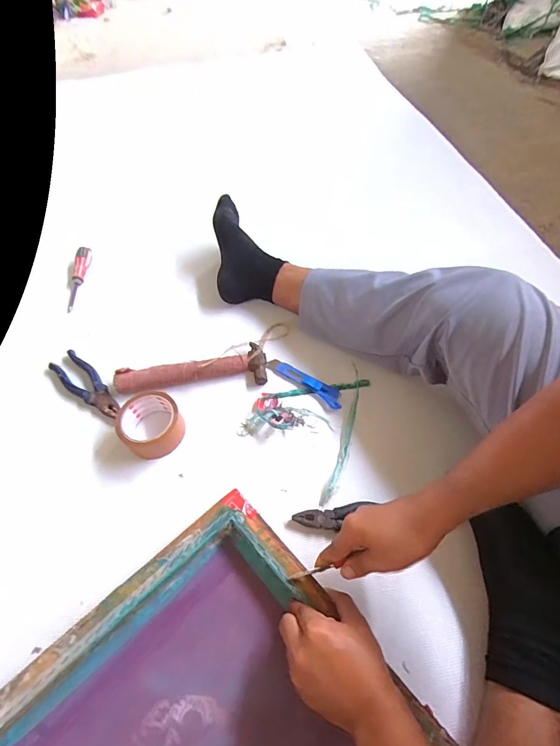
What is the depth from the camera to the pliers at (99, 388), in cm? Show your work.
Opposite edges: (56, 364), (110, 418)
True size across the line of sight ≈ 13.6 cm
Size in pixels = √((110 − 56)² + (418 − 364)²) = 76 px
Focal length ≈ 370 px
Depth = focal length × true size ÷ size in pixels = 370 × 13.6 ÷ 76 = 66.2 cm
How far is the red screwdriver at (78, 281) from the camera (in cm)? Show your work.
Opposite edges: (85, 246), (68, 313)
True size across the line of sight ≈ 15.1 cm
Size in pixels = √((85 − 68)² + (313 − 246)²) = 69 px
Depth = focal length × true size ÷ size in pixels = 370 × 15.1 ÷ 69 = 81.0 cm
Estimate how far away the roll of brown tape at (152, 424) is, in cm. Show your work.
Opposite edges: (115, 425), (185, 425)
True size across the line of sight ≈ 11.1 cm
Size in pixels = 185 − 115 = 70 px
Depth = focal length × true size ÷ size in pixels = 370 × 11.1 ÷ 70 = 58.7 cm
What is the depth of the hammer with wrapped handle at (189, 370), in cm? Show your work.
Opposite edges: (114, 372), (267, 363)
True size across the line of sight ≈ 27.1 cm
Size in pixels = √((267 − 114)² + (372 − 363)²) = 153 px
Depth = focal length × true size ÷ size in pixels = 370 × 27.1 ÷ 153 = 65.5 cm
